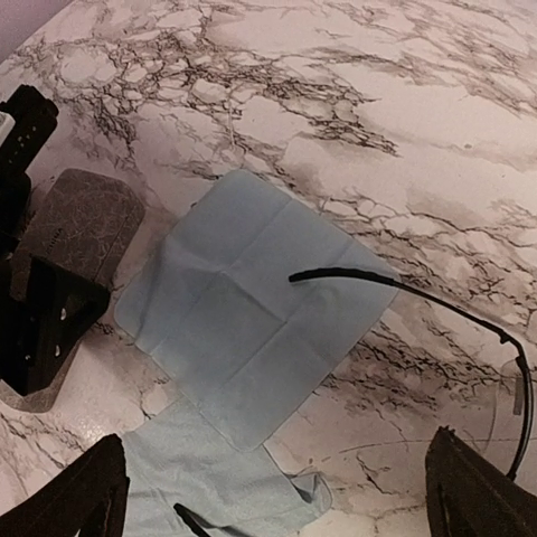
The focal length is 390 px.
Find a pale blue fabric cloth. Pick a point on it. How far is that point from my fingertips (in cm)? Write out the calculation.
Where the fingertips would meet: pixel (277, 461), depth ≈ 9.4 cm
Pale blue fabric cloth: pixel (245, 340), depth ≈ 21.6 cm
Forward = object depth - fingertip depth = 21.6 - 9.4 = 12.2 cm
Right of the fingertips ≈ -1.7 cm
Down from the fingertips ≈ -1.0 cm
Total distance = sqrt(forward^2 + right^2 + down^2) = sqrt(12.2^2 + (-1.7)^2 + (-1.0)^2) = 12.4 cm
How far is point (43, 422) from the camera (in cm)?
21.0
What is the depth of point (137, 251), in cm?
24.9
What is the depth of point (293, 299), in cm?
22.1
